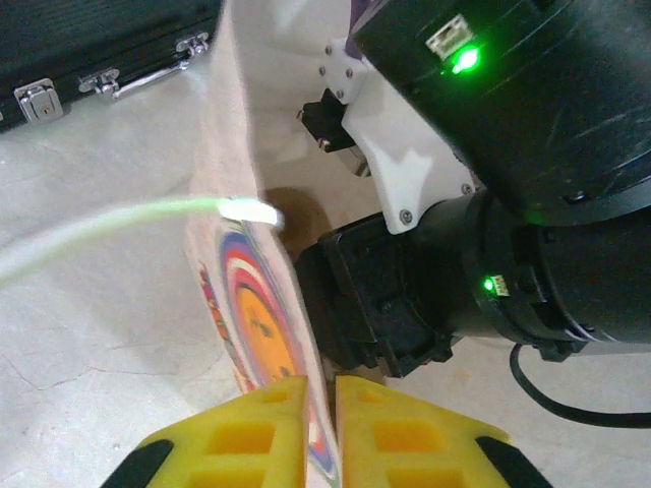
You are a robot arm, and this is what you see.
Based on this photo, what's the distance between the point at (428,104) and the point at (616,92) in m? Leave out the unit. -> 0.035
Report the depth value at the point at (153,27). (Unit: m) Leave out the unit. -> 0.334
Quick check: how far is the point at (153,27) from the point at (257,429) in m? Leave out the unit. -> 0.365
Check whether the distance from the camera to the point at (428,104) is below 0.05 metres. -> nope
